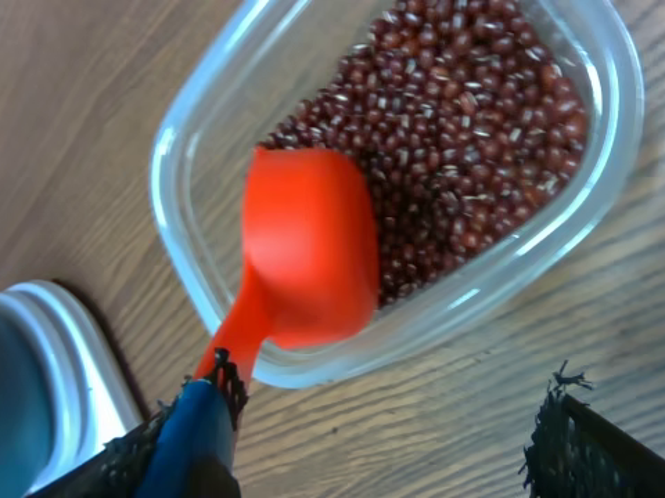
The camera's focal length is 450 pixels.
Input: Determine the lateral and vertical displacement of the end effector required to align it with the orange scoop @ (306, 249) in the gripper's frame. No need to be exact. Use a full sentence.
Output: To face the orange scoop @ (306, 249) head-on, the hand should translate 2 cm to the left and 2 cm up.
Input: Determine the lateral and vertical displacement of the end effector required to align it with the tub @ (169, 165) in the gripper's frame. No need to be exact. Use a full sentence.
Output: To face the tub @ (169, 165) head-on, the hand should translate 8 cm to the left and 3 cm up.
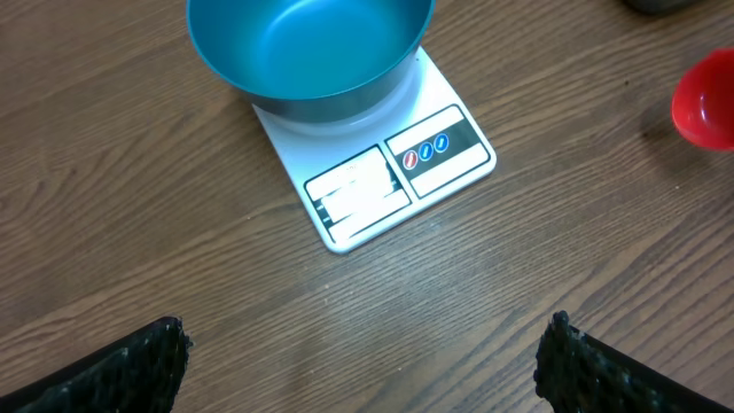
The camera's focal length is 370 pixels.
Input: Determine the lateral and vertical displacement of the end effector required to align it with the bowl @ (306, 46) in the gripper's frame. No need to be exact. Use a full sentence.
Output: To face the bowl head-on, the hand should translate 5 cm to the left and 6 cm up.
Input: Determine the lateral and vertical displacement of the end effector required to align it with the red scoop in the gripper's frame. No need to be exact. Use a full sentence.
Output: To face the red scoop head-on, the hand should translate 23 cm to the right and 3 cm up.
